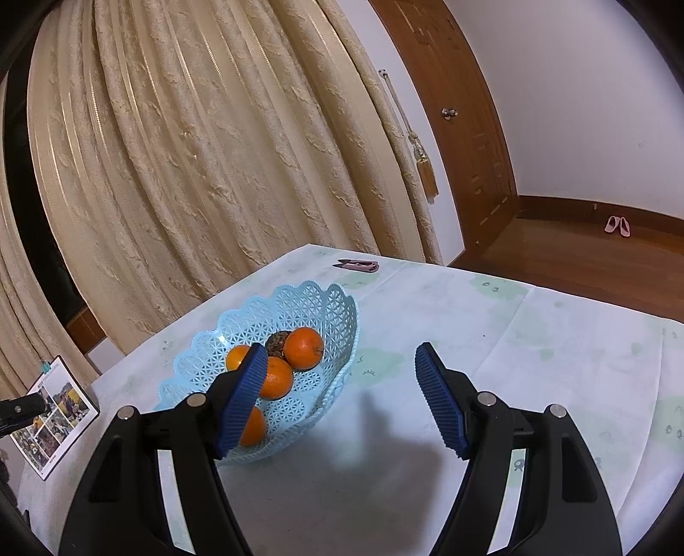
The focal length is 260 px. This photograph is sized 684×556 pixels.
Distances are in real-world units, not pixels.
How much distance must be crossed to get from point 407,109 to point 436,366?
1.327 metres

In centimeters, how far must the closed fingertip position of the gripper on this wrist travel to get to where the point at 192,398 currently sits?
7.7

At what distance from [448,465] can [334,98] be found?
0.960 metres

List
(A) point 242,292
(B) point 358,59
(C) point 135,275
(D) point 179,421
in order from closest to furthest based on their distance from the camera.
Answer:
(D) point 179,421 < (A) point 242,292 < (C) point 135,275 < (B) point 358,59

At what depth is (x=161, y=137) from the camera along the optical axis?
1.834 feet

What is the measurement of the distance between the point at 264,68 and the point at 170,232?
1.943 feet

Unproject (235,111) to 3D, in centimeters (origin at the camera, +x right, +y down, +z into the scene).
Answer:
(-32.3, -52.4, 64.9)

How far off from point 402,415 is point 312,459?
71mm

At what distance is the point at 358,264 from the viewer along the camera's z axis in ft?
1.320

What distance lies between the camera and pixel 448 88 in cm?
119.6

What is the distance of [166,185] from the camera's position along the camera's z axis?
0.611m

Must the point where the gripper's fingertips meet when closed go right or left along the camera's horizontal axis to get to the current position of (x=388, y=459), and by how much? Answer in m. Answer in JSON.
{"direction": "right", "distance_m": 0.030}

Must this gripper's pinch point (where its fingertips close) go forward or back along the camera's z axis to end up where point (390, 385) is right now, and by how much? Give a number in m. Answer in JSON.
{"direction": "forward", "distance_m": 0.061}

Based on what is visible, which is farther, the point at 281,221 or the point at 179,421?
the point at 281,221

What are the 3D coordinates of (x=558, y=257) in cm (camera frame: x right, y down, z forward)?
(141.2, -14.6, 124.7)

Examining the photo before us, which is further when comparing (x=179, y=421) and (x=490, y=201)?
(x=490, y=201)

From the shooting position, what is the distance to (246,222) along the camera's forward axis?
2.201 feet

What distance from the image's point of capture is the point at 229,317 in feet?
0.975

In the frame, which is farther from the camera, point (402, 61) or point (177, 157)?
point (402, 61)

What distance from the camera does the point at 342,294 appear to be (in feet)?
0.779

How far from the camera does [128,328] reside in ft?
1.919

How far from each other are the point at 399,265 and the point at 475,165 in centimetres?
152.0

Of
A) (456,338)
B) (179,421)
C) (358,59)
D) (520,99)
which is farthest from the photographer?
(520,99)

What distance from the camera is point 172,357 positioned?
0.378 meters

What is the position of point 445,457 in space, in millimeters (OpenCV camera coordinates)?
(63, 106, 122)

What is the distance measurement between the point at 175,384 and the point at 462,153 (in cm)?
168.8

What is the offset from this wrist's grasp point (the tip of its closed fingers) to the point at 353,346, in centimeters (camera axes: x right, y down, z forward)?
(0.8, 0.6, 3.8)
